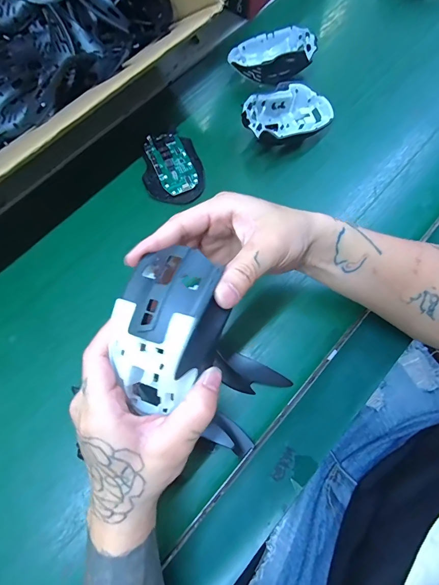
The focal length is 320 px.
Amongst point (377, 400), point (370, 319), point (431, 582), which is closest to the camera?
point (431, 582)

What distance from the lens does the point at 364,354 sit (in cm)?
33.1

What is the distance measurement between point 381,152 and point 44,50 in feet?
1.361

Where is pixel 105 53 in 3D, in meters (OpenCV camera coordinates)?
(-0.127, -0.267, 0.360)

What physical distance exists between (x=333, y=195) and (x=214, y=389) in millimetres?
291

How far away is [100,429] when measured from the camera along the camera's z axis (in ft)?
0.628

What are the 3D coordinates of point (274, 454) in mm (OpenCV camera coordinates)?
(52, 152, 302)

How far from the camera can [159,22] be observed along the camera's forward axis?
14.54 inches

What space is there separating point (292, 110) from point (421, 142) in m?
0.169

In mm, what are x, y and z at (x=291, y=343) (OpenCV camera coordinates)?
(77, 55, 348)

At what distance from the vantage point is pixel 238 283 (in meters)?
0.208

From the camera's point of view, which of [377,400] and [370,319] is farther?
[377,400]

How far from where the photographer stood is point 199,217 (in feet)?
0.757

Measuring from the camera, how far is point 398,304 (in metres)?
0.286

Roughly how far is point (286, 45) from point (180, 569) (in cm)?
61.6

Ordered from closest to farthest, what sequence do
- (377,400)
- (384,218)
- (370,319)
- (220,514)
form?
(220,514), (370,319), (384,218), (377,400)

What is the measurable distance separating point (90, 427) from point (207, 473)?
0.150 meters

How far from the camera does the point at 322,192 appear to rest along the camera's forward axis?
392 mm

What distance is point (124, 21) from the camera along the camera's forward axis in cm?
36.7

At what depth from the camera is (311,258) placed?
0.271m

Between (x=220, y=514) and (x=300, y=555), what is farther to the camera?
(x=300, y=555)

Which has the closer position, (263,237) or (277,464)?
(263,237)

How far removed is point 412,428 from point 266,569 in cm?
24.5
